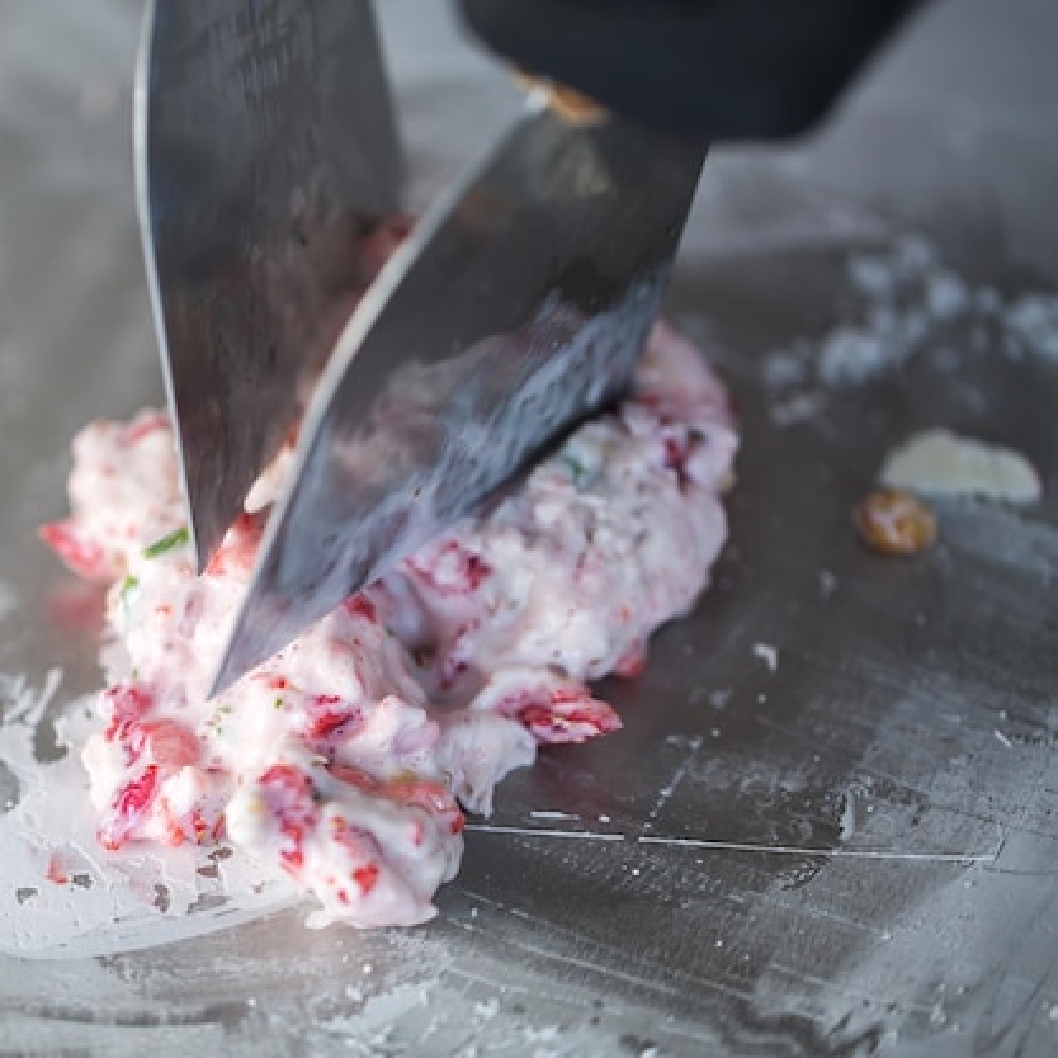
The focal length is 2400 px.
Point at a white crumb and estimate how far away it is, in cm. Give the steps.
Position in the image: (960, 468)
Opposite edges: (886, 460), (1038, 480)
Size in pixels = sqrt((1038 - 886)^2 + (480 - 460)^2) = 153 px
Actual size ≈ 2.8 cm
Depth = focal length * actual size / size in pixels = 2400 * 2.8 / 153 = 43.9 cm
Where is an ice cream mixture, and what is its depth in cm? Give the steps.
Position in the image: (391, 650)
Opposite edges: (87, 767), (721, 513)
Size in pixels = sqrt((721 - 87)^2 + (767 - 513)^2) = 683 px
Actual size ≈ 11.1 cm
Depth = focal length * actual size / size in pixels = 2400 * 11.1 / 683 = 39.0 cm
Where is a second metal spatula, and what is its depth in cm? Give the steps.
Position in the image: (470, 356)
Opposite edges: (216, 686), (648, 133)
Size in pixels = sqrt((648 - 216)^2 + (686 - 133)^2) = 702 px
Actual size ≈ 10.8 cm
Depth = focal length * actual size / size in pixels = 2400 * 10.8 / 702 = 36.9 cm
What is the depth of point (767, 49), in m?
0.319
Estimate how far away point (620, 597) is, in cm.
39.6
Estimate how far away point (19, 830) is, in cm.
38.6
